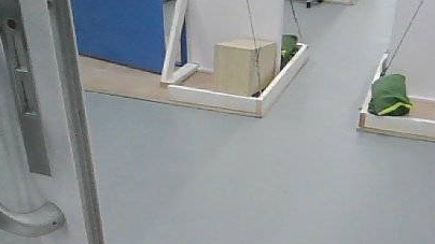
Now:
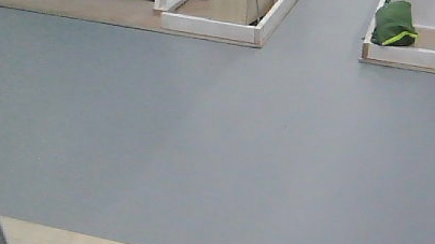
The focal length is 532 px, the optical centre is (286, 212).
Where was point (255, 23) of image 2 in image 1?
[257, 94]
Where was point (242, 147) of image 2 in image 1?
[244, 212]
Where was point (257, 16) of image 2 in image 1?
[259, 88]
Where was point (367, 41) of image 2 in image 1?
[364, 111]
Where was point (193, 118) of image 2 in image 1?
[196, 184]
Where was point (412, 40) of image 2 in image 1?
[407, 110]
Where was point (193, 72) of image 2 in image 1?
[196, 140]
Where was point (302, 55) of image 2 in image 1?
[301, 124]
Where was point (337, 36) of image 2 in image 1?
[335, 106]
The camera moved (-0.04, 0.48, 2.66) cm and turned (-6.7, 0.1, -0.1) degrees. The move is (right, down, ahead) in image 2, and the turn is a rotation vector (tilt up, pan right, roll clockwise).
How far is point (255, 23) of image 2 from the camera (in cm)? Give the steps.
Match in image 1: (257, 94)
Lens distortion: small
With the camera's turn undone = (257, 94) rotated by (6.7, -0.1, 0.1) degrees = (255, 27)
Shift in y = 27 - 23 = 4 px, too small to triangulate
Estimated depth ≈ 271.0 cm
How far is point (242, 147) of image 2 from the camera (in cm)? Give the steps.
Match in image 1: (244, 212)
Lens distortion: small
With the camera's turn undone = (244, 212) rotated by (6.7, -0.1, 0.1) degrees = (243, 149)
Shift in y = 149 - 147 = 2 px, too small to triangulate
Estimated depth ≈ 193.3 cm
